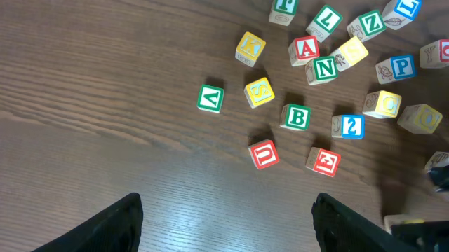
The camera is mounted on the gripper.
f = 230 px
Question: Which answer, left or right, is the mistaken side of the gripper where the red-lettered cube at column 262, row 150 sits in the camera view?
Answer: Left.

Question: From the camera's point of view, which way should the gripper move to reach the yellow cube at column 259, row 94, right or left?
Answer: Right.

